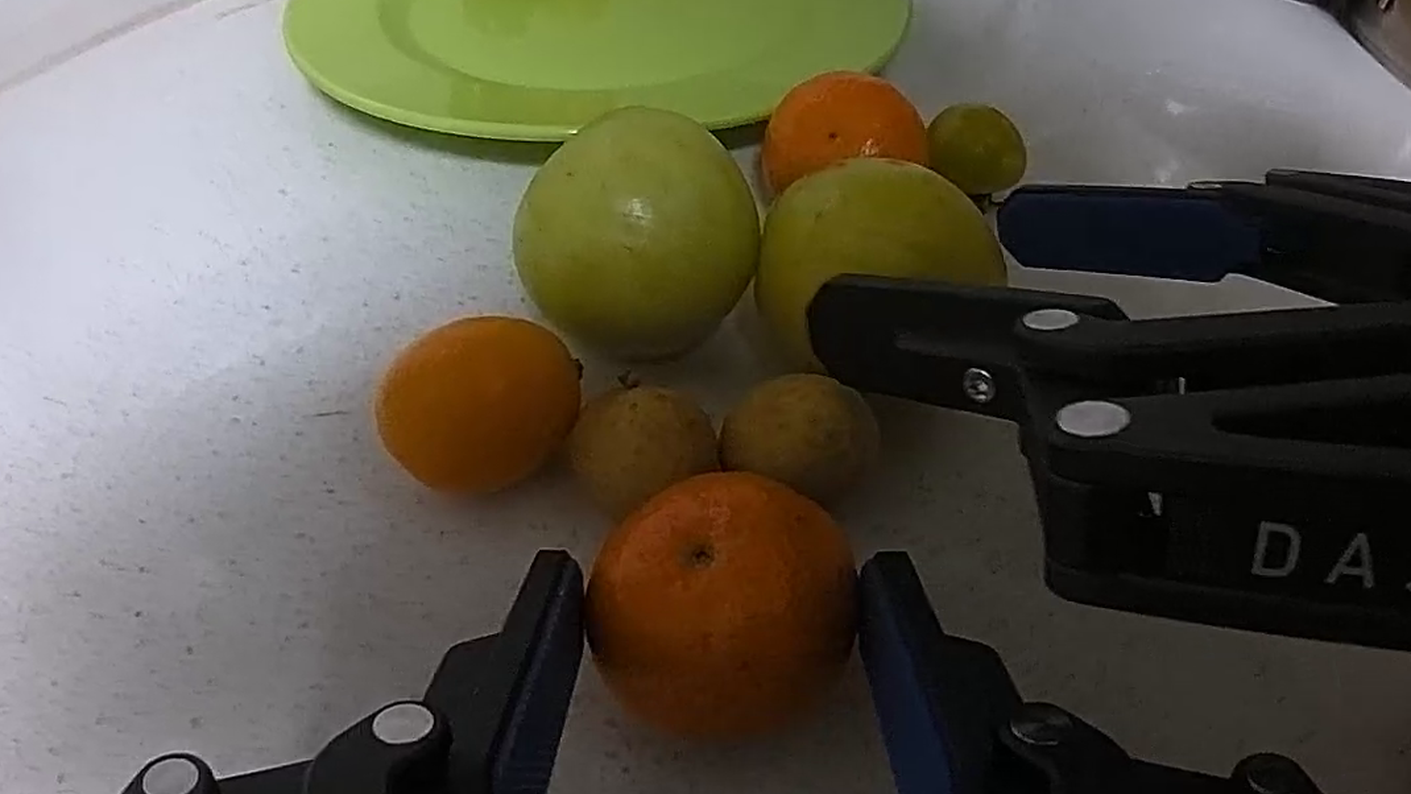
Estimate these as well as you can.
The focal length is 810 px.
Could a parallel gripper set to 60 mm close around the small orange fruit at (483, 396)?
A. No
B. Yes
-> B. Yes
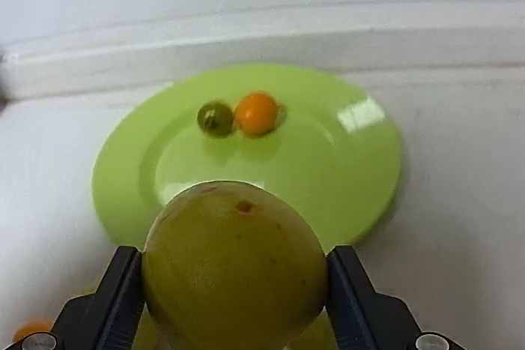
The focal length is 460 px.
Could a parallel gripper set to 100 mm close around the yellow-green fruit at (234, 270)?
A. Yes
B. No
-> A. Yes
